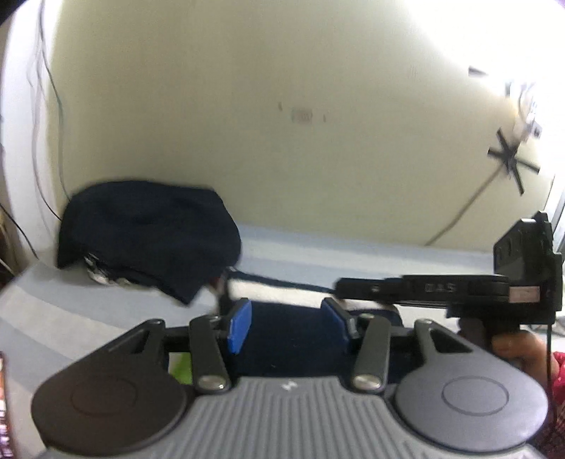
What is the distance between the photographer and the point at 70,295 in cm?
25.2

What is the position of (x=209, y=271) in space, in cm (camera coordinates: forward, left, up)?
(32.2, 9.8, -2.9)

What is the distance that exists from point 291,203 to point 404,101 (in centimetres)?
28.4

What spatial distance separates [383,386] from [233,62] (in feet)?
1.527

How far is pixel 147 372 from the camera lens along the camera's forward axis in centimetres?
6.0

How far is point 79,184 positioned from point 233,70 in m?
0.404

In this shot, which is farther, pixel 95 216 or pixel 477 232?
pixel 477 232

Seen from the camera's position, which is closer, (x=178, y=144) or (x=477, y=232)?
(x=178, y=144)

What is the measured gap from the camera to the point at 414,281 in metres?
0.178

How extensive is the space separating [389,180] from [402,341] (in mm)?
434

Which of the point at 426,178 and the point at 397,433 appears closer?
the point at 397,433

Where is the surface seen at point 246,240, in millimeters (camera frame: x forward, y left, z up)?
(445, 70, 12)

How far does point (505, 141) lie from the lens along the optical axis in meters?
0.410

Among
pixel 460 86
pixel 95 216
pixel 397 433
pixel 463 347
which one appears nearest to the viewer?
pixel 397 433

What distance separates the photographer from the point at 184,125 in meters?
0.407

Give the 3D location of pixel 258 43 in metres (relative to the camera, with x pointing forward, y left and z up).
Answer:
(0.341, 0.048, 0.333)

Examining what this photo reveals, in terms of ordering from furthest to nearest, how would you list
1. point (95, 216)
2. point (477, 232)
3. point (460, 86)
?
point (477, 232)
point (460, 86)
point (95, 216)

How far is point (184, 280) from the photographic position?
0.305 metres

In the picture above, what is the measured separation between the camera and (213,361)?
0.237 ft

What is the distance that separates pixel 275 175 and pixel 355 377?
1.409 feet

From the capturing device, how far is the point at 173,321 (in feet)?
0.868

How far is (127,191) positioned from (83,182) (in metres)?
0.239

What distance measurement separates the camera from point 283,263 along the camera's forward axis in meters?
0.401
